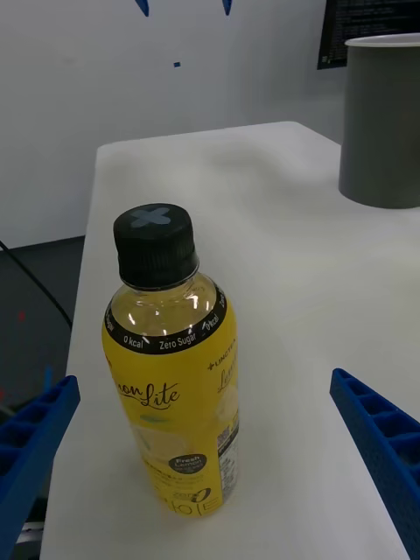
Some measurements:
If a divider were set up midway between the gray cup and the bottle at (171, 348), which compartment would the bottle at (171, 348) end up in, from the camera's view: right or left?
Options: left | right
left
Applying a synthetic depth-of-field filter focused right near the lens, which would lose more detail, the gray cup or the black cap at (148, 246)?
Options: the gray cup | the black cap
the gray cup
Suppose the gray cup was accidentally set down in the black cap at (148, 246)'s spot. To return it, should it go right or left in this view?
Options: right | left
right
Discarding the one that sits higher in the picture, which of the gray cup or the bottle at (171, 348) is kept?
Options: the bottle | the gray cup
the bottle
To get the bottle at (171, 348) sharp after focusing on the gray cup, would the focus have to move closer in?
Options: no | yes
yes
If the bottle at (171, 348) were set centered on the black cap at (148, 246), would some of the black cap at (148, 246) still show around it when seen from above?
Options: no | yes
no
